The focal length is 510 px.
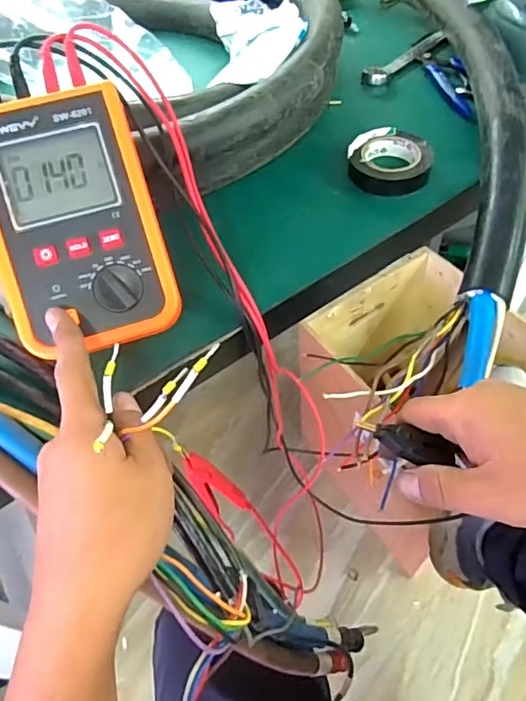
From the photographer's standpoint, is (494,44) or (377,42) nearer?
(494,44)

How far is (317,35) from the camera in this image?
0.461 metres

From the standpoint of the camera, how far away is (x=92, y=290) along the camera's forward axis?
31.5cm

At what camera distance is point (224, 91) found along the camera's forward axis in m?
0.434

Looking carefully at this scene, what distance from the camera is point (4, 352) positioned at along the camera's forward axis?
34.9 centimetres

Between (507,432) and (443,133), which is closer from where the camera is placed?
(507,432)

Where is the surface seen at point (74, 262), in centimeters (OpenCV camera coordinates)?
(-11.5, -5.4, 31.3)

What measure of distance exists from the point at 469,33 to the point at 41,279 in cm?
48.5

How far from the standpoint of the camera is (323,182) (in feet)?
1.502

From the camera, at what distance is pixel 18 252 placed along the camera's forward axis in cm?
30.9

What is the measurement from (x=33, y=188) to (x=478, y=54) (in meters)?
0.437

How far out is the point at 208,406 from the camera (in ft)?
4.166

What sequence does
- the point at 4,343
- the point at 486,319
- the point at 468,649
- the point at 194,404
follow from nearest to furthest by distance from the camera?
the point at 4,343, the point at 486,319, the point at 468,649, the point at 194,404

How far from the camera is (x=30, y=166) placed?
0.314m

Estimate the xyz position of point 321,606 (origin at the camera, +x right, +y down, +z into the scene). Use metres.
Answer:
(0.117, 0.508, 1.030)

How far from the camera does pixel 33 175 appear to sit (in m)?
0.314

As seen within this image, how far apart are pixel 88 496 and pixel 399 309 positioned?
816 millimetres

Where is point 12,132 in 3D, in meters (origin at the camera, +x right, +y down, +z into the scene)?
(-0.151, -0.132, 0.308)

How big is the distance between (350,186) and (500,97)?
15.5cm

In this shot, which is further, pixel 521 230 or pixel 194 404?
pixel 194 404

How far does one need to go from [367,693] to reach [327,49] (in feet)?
3.360

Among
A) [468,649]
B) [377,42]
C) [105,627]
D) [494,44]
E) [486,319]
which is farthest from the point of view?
[468,649]

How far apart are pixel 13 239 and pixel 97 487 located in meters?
0.161
